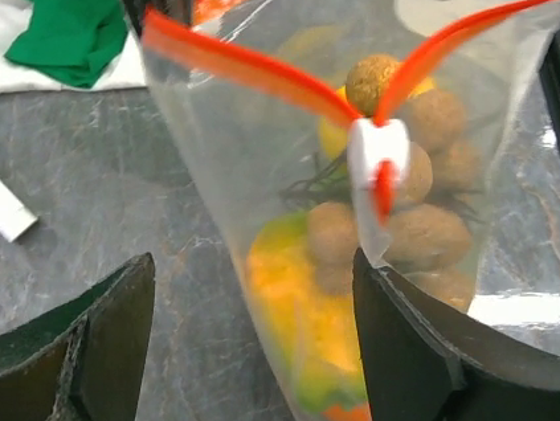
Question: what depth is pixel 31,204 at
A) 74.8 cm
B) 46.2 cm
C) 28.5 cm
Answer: B

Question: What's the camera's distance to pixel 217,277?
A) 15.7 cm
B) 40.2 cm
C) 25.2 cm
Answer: B

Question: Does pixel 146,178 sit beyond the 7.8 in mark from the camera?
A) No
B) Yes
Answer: B

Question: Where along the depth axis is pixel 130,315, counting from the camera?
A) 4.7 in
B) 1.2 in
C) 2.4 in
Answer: A

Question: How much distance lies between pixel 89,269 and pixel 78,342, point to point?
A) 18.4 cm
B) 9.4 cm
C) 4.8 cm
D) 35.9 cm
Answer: D

